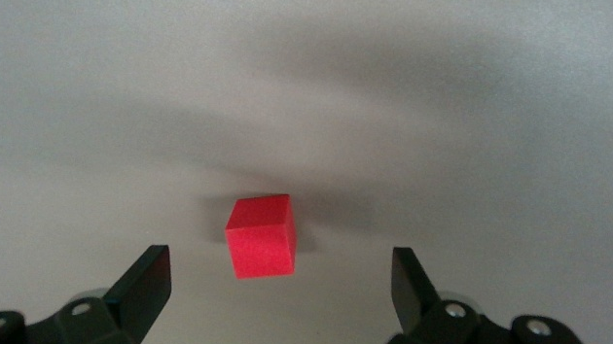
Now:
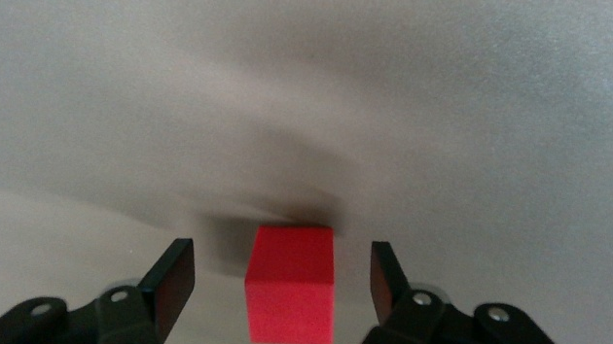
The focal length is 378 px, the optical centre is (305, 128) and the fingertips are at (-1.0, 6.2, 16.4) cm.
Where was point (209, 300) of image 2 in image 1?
[202, 265]
